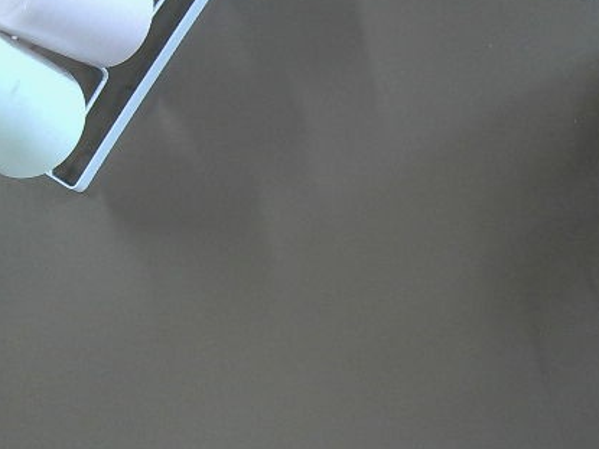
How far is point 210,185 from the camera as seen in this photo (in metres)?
0.490

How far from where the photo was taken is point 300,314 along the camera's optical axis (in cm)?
46.8

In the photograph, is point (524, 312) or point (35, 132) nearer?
point (35, 132)

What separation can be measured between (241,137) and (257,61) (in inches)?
2.27

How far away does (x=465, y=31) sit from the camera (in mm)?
477

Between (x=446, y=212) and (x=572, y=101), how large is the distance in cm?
11.4

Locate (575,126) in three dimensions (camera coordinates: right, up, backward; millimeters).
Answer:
(188, 67, -457)

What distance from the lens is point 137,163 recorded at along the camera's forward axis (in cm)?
50.0

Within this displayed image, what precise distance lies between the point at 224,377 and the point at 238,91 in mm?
206

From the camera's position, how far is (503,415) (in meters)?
0.438

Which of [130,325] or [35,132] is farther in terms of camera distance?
[130,325]

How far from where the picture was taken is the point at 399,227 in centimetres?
46.5

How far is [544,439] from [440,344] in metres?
0.091

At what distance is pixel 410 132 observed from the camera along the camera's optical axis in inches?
18.63

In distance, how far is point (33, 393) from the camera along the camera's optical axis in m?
0.489

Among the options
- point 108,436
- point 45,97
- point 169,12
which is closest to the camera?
point 45,97

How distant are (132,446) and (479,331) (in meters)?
0.257

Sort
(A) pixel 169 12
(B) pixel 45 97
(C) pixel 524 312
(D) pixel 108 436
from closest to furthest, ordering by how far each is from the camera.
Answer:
(B) pixel 45 97 → (C) pixel 524 312 → (D) pixel 108 436 → (A) pixel 169 12

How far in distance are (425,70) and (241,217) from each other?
0.166m

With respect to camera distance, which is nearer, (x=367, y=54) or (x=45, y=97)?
(x=45, y=97)

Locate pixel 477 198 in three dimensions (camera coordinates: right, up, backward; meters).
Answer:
(0.122, 0.018, -0.460)

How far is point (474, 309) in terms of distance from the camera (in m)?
0.450

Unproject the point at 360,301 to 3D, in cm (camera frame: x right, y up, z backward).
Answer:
(4.2, -5.3, -46.3)
